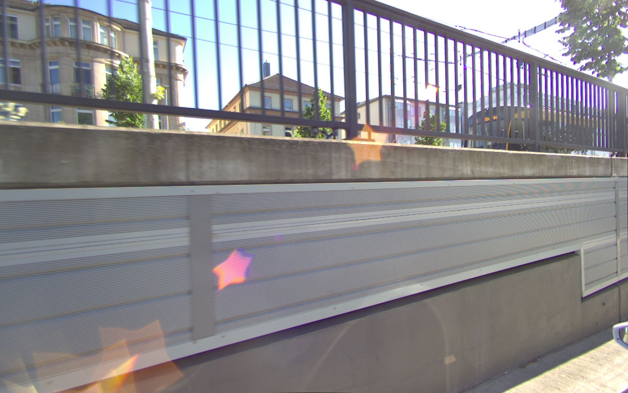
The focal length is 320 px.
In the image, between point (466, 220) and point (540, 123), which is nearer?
point (466, 220)

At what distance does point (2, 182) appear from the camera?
3.80 ft

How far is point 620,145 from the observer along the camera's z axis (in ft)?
15.8

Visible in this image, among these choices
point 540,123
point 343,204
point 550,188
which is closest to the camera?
point 343,204

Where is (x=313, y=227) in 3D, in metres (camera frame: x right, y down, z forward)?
(-0.02, 0.16, 1.86)

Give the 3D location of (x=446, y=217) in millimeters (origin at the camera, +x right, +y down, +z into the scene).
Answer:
(984, 138, 2440)

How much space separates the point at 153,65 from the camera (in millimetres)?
1624

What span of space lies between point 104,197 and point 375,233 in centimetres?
149

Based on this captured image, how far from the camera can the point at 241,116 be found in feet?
6.00

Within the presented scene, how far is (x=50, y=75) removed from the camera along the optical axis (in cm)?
133

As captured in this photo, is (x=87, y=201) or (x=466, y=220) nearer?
(x=87, y=201)

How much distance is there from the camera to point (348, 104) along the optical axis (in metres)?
2.21

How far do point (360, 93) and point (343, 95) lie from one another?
20 centimetres

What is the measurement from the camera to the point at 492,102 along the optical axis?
315 cm

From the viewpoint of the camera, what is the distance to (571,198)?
3.48 m

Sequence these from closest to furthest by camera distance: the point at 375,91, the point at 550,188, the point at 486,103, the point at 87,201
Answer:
the point at 87,201 < the point at 375,91 < the point at 486,103 < the point at 550,188

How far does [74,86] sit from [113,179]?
17.4 inches

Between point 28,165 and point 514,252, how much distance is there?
338 cm

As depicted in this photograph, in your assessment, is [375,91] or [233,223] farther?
[375,91]

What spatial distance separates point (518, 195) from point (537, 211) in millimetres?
362

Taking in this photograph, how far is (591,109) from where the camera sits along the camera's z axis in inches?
170

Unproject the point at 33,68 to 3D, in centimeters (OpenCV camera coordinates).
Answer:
(-119, -53, 136)

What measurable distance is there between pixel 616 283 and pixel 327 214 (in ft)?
15.0
